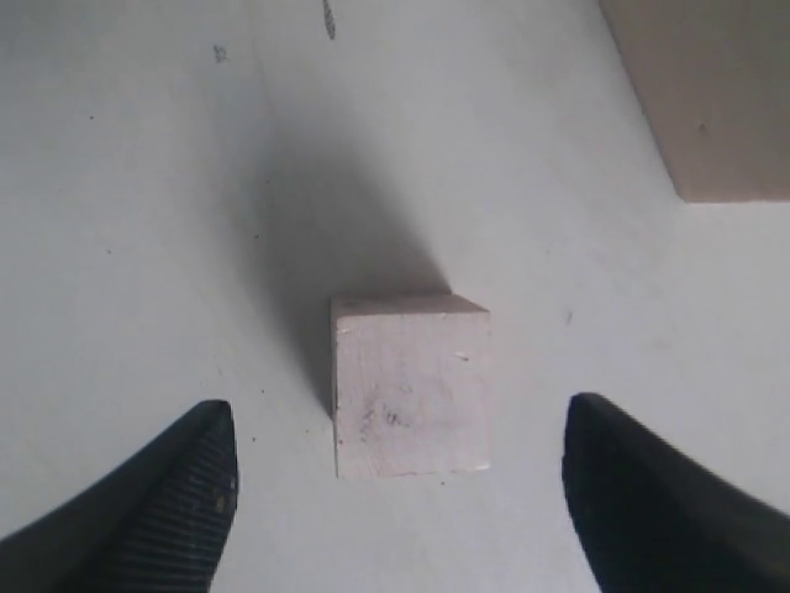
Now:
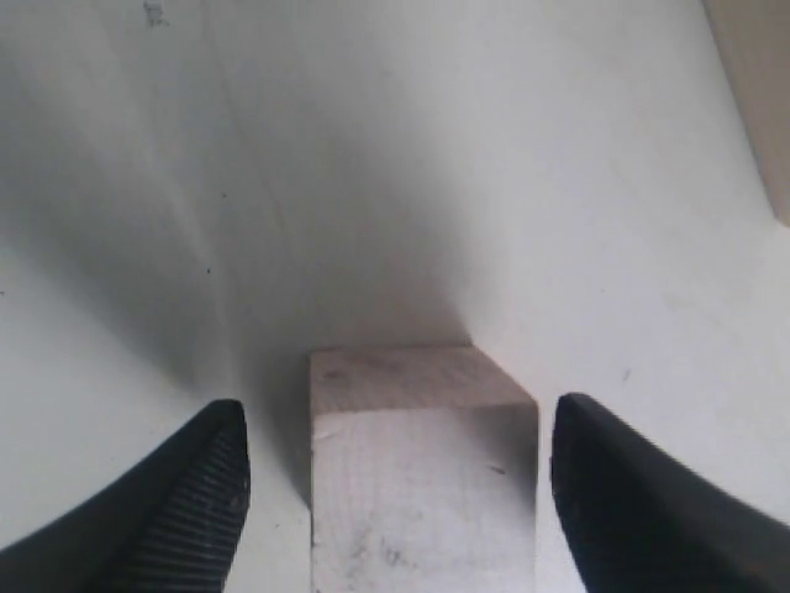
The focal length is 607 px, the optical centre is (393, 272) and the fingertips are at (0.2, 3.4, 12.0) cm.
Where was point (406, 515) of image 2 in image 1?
[401, 389]
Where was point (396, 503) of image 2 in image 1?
[394, 380]
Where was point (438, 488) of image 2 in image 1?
[423, 370]
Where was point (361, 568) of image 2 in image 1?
[369, 426]
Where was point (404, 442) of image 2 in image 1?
[398, 337]
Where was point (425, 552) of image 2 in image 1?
[414, 416]
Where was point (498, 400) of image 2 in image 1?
[463, 312]
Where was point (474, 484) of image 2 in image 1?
[447, 368]
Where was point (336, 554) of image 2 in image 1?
[352, 415]
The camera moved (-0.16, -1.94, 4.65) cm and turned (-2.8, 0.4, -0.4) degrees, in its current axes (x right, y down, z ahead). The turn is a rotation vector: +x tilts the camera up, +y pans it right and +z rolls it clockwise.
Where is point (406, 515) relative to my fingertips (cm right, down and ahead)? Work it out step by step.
In image 1: (401, 389)
Lens distortion: small
With the camera's turn undone = (401, 389) rotated by (2.8, -0.4, 0.4) degrees = (396, 359)
Shift in y = 359 - 515 = -156 px
Pixels from centre = 359 - 272 = 87 px
Depth = (focal length * move down - pixels from centre * move ahead) / shift = (607 * (-1.94) - 87 * 4.65) / (-156) = (-1177.58 - 404.55) / (-156) = -1582.13 / (-156) = 10.1 cm
Right of the camera = (x - centre x) * depth / focal length = (406 - 393) * 10.1 / 607 = 0.2 cm
Down from the camera = (y - centre y) * depth / focal length = (515 - 272) * 10.1 / 607 = 4.0 cm
From the fingertips = (right, down, depth) - fingertips = (0.2, 4.0, 10.1) - (0.2, 3.4, 12.0) = (0.0, 0.6, -1.9) cm
Between the fingers? yes
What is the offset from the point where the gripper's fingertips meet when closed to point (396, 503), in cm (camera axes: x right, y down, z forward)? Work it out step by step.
In image 1: (394, 380)
Lens distortion: small
With the camera's turn undone = (394, 380) rotated by (2.8, -0.4, 0.4) degrees = (389, 350)
Shift in y = 350 - 503 = -153 px
Pixels from centre = 350 - 272 = 78 px
Depth = (focal length * move down - pixels from centre * move ahead) / shift = (607 * (-1.94) - 78 * 4.65) / (-153) = (-1177.58 - 362.7) / (-153) = -1540.28 / (-153) = 10.1 cm
Right of the camera = (x - centre x) * depth / focal length = (396 - 393) * 10.1 / 607 = 0.0 cm
Down from the camera = (y - centre y) * depth / focal length = (503 - 272) * 10.1 / 607 = 3.8 cm
From the fingertips = (right, down, depth) - fingertips = (0.0, 3.8, 10.1) - (0.2, 3.4, 12.0) = (-0.2, 0.4, -1.9) cm
Between the fingers? yes
